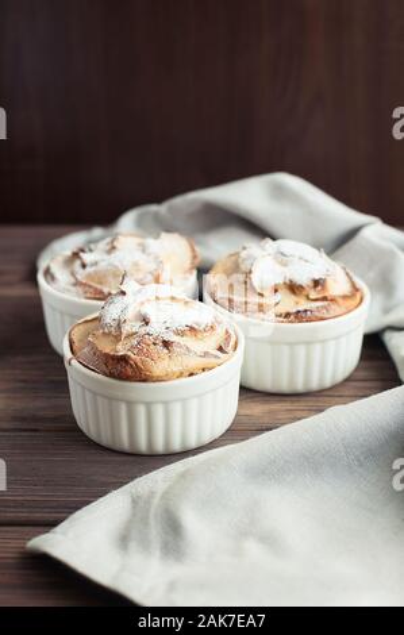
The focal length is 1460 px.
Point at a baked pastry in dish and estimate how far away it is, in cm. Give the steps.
Position in the image: (152, 335)
Edge pixels: (69, 337), (235, 335)
Apparent size = √((235 - 69)² + (337 - 335)²) = 166 px
True size ≈ 8.5 cm
Distance = focal length · true size / apparent size = 1460 · 8.5 / 166 = 74.8 cm
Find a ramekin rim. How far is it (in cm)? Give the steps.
Position in the image: (156, 384)
Edge pixels: (66, 364), (242, 356)
Apparent size = √((242 - 66)² + (364 - 356)²) = 176 px
True size ≈ 9.1 cm
Distance = focal length · true size / apparent size = 1460 · 9.1 / 176 = 75.5 cm
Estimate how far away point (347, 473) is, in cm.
70.9
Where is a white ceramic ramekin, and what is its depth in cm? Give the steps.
Position in the image: (154, 407)
Edge pixels: (73, 410), (237, 404)
Apparent size = √((237 - 73)² + (410 - 404)²) = 164 px
True size ≈ 8.3 cm
Distance = focal length · true size / apparent size = 1460 · 8.3 / 164 = 73.9 cm
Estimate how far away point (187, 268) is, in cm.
86.7
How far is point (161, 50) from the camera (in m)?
1.070
